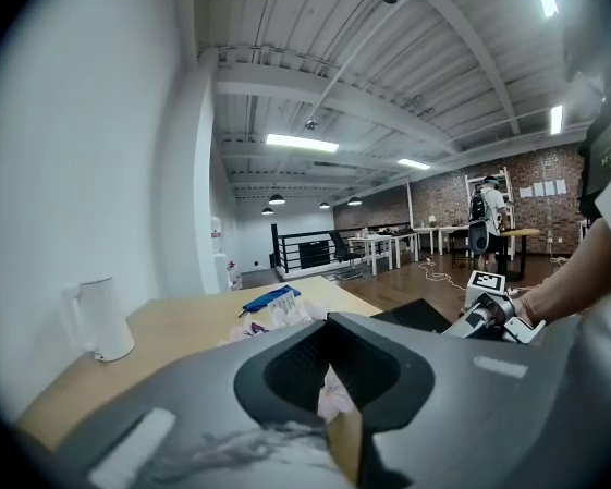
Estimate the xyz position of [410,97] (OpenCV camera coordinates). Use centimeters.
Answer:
(155.4, -225.3, 163.2)

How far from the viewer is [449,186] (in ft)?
11.107

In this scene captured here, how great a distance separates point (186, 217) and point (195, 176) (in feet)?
1.001

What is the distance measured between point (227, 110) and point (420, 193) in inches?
212.69

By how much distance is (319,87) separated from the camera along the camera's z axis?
1444 millimetres

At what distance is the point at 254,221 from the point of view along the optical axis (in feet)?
16.351

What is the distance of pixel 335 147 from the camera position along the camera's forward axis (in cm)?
241.4

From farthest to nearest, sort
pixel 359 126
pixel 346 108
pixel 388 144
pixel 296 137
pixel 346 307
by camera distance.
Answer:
pixel 388 144 > pixel 359 126 > pixel 296 137 > pixel 346 108 > pixel 346 307

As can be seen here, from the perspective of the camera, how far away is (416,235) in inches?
136.74

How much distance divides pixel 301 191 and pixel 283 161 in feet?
5.144

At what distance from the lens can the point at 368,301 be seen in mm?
2058

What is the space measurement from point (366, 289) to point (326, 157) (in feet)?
10.125

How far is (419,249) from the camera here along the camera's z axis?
4.533 m

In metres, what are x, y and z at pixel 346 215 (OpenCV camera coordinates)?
(1.459, -1.042, 5.595)

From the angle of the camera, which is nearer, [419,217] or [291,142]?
[291,142]

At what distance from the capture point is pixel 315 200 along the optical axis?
17.598ft

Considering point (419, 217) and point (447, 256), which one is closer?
point (447, 256)

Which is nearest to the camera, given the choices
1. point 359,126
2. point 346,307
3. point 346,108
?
point 346,307

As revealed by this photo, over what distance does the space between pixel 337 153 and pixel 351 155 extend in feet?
1.403

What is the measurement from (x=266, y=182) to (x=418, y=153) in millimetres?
4611

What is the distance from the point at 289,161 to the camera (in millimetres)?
4098

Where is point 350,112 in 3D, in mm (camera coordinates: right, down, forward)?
(576, -1806, 1786)
